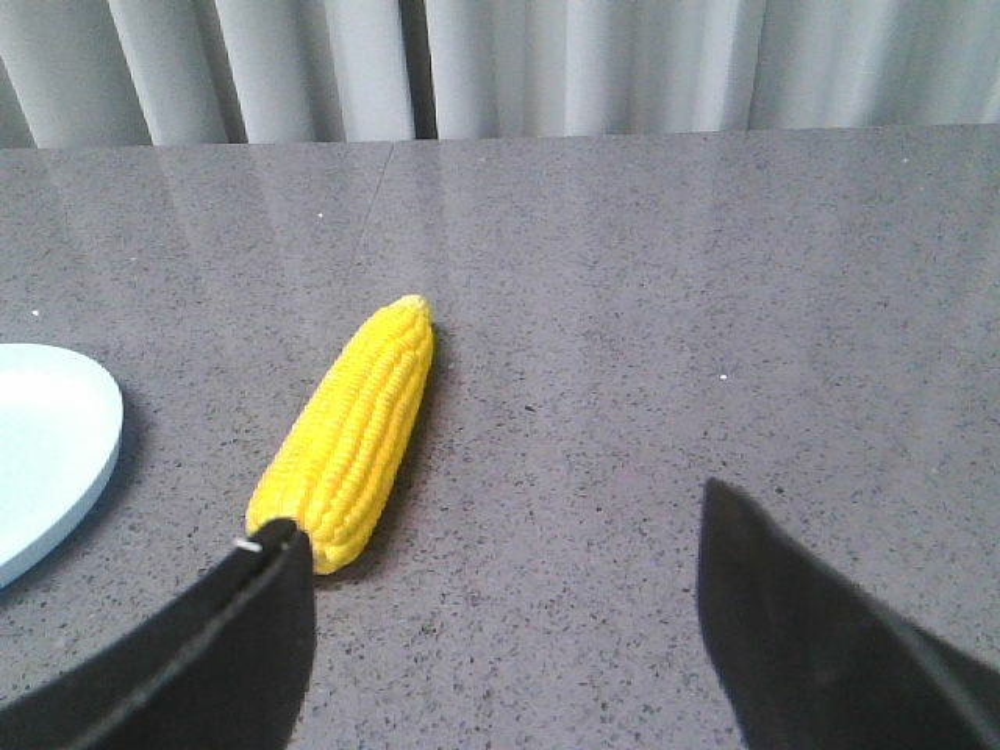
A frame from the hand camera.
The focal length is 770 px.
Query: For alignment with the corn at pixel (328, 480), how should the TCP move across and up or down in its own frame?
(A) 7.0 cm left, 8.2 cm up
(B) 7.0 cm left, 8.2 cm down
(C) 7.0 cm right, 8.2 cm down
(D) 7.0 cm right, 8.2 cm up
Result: (B) 7.0 cm left, 8.2 cm down
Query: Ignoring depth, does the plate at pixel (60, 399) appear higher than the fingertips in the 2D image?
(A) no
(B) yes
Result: (B) yes
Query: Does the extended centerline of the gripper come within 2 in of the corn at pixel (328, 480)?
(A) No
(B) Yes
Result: (A) No
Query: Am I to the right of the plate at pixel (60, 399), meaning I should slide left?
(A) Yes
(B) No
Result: (A) Yes
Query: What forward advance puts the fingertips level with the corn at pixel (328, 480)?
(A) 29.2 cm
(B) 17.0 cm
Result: (B) 17.0 cm
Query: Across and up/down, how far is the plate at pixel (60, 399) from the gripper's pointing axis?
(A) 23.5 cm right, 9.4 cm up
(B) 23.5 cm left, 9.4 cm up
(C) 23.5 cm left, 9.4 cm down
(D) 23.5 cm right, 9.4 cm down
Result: (C) 23.5 cm left, 9.4 cm down
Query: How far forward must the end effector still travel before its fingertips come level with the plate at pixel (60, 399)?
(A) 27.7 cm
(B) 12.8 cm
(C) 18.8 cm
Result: (A) 27.7 cm
